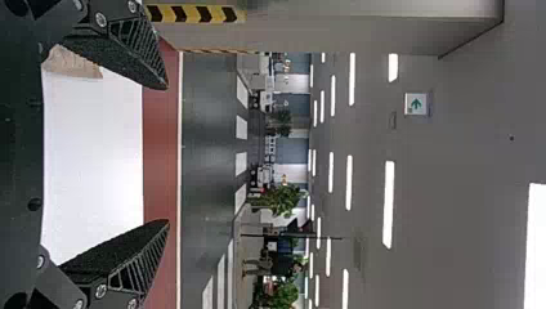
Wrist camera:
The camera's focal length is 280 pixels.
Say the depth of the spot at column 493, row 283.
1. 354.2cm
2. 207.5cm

2

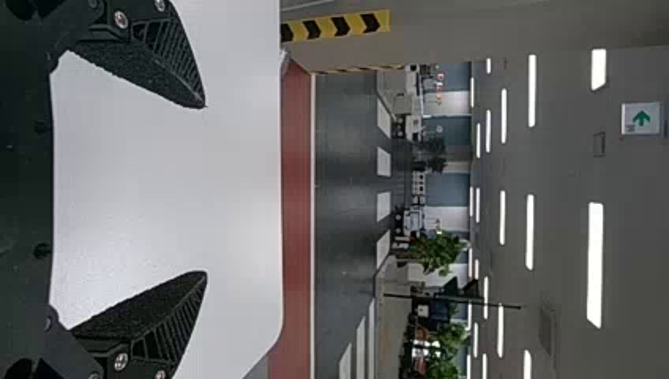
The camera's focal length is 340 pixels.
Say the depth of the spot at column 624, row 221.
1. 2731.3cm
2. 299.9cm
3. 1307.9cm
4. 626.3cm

2

